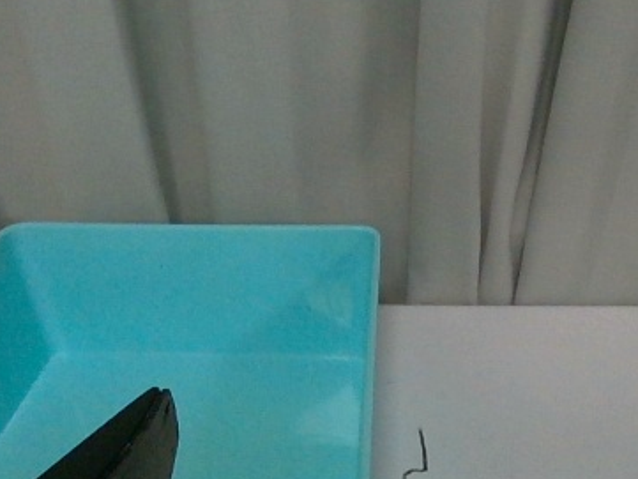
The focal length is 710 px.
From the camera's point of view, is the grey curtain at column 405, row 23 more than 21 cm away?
Yes.
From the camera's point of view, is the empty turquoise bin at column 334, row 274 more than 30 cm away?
Yes.
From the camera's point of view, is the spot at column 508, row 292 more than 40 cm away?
Yes.
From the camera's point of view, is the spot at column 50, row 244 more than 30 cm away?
Yes.
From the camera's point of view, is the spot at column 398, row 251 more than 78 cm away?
No.
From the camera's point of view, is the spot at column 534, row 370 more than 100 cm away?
No.
